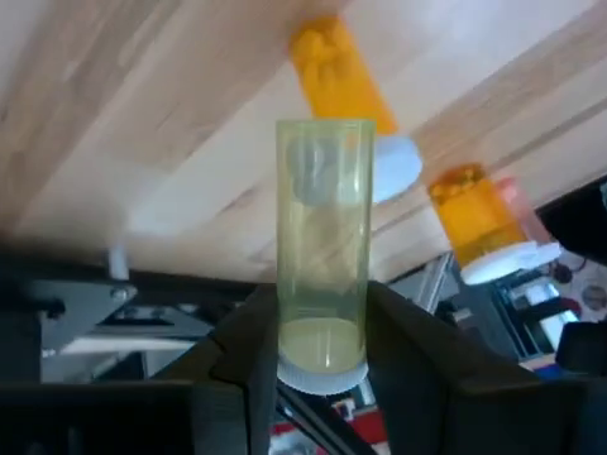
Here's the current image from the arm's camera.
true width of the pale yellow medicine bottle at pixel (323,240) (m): 0.02
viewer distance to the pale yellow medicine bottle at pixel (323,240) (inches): 4
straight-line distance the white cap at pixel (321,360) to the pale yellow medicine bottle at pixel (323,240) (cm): 3
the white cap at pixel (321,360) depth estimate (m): 0.10
